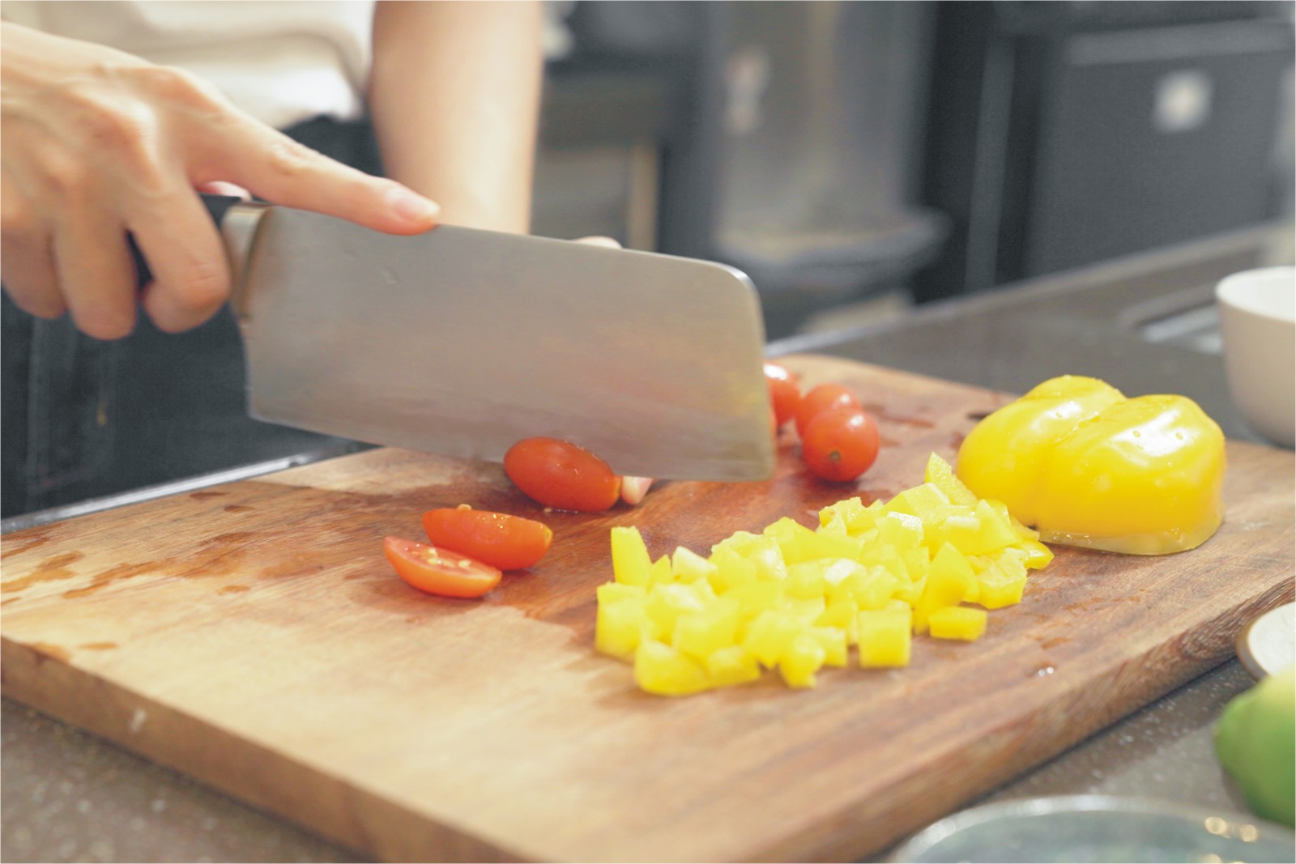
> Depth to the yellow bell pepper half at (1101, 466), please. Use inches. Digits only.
23.9
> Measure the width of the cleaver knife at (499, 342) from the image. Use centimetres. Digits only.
7.5
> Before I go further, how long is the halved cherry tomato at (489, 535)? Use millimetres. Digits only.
39
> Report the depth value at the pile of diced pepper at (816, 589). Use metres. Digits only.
0.545
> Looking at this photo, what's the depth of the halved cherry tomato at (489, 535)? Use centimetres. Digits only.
58.6
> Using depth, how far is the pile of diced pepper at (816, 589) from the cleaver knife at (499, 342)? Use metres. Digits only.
0.161
